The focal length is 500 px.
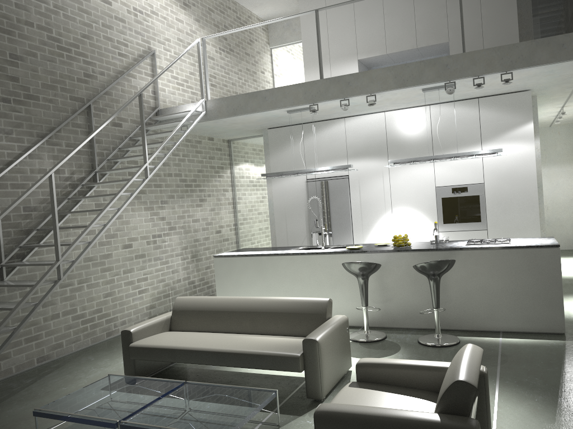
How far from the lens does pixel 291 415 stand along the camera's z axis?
385cm

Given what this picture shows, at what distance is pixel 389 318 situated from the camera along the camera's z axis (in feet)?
20.1

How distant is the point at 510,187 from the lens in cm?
723

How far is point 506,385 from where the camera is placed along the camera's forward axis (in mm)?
4117

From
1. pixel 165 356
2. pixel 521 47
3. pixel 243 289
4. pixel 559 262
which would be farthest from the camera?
pixel 243 289

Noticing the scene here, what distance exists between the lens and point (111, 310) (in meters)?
6.78

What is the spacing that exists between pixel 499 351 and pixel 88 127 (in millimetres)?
5653

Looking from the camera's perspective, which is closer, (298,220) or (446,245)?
(446,245)

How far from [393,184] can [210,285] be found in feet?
12.2

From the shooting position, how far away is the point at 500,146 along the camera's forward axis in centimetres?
725

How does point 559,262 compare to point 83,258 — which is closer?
point 559,262

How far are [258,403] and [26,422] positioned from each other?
211 cm

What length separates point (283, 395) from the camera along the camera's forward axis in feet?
14.1

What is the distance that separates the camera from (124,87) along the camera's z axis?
7.28 m

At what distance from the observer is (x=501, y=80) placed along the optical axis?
19.2 ft

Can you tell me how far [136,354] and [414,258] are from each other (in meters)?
3.32

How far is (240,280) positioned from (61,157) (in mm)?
2828

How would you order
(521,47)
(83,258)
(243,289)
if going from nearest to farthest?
(521,47), (83,258), (243,289)

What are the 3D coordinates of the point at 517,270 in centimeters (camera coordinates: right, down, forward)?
(257, 62, 551)

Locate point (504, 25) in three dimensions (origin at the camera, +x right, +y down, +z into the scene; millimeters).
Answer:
(3979, -3447, 9058)

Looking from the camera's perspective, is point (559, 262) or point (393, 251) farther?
point (393, 251)

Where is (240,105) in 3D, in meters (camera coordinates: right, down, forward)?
(-0.68, -1.61, 7.29)

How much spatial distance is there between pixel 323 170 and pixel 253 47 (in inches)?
210
